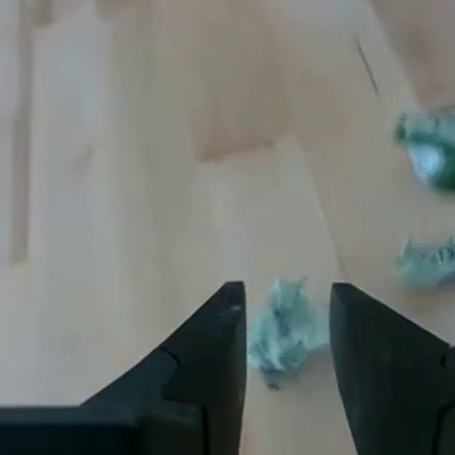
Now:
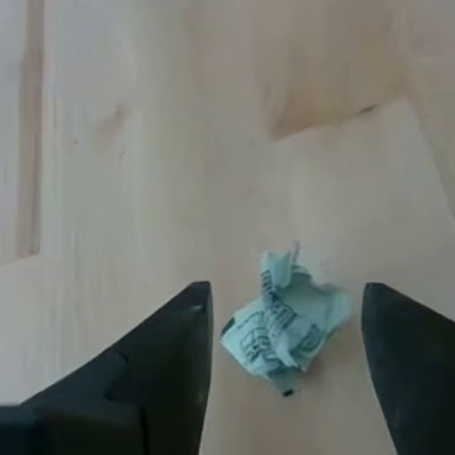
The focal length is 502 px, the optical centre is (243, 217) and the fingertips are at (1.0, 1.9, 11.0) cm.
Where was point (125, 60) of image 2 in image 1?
[94, 111]
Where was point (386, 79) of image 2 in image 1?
[279, 118]
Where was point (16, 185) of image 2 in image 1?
[10, 215]
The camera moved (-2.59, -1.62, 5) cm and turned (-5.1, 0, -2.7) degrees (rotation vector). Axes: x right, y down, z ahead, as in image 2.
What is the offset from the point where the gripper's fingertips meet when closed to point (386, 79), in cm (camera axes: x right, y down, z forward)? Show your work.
Match in image 1: (279, 118)
Lens distortion: small
Corrected for the turn = (279, 118) rotated by (5.1, 0, 2.7) degrees = (286, 73)
Parallax in x = 286 − 386 = -100 px
Pixels from centre = 286 − 243 = 43 px
Depth = (focal length × move right − pixels from centre × move ahead) ÷ parallax = (502 × (-2.59) − 43 × 5) ÷ (-100) = (-1300.18 − 215) ÷ (-100) = -1515.18 ÷ (-100) = 15.2 cm
Right of the camera = (x − centre x) × depth ÷ focal length = (386 − 243) × 15.2 ÷ 502 = 4.3 cm
Down from the camera = (y − centre y) × depth ÷ focal length = (79 − 217) × 15.2 ÷ 502 = -4.2 cm
From the fingertips = (right, down, depth) − fingertips = (4.3, -4.2, 15.2) − (1.0, 1.9, 11.0) = (3.3, -6.1, 4.2) cm
Between the fingers? no
